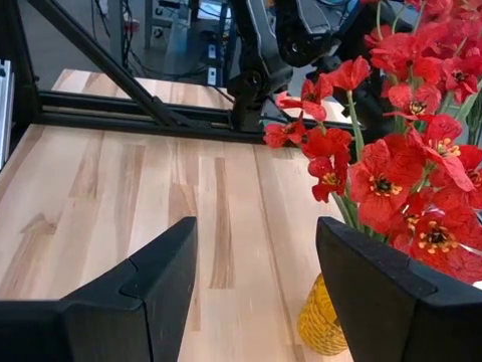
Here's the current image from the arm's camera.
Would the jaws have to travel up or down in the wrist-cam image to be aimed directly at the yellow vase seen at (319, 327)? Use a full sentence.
Aiming the end effector at the yellow vase seen at (319, 327) requires, in the camera image, a move down.
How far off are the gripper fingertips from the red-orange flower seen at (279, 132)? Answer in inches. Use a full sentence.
The gap between the jaw tips and the red-orange flower seen at (279, 132) is about 5.4 inches.
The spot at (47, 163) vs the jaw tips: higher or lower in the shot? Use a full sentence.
In the shot, the spot at (47, 163) appears higher than the jaw tips.
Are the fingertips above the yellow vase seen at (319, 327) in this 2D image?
Yes.
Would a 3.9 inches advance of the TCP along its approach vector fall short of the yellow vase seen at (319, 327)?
yes
